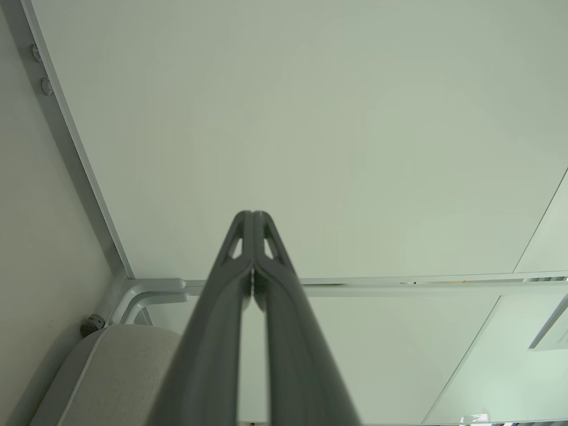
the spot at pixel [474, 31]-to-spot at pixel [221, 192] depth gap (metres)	0.18
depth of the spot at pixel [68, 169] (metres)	0.69
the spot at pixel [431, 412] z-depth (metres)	1.46
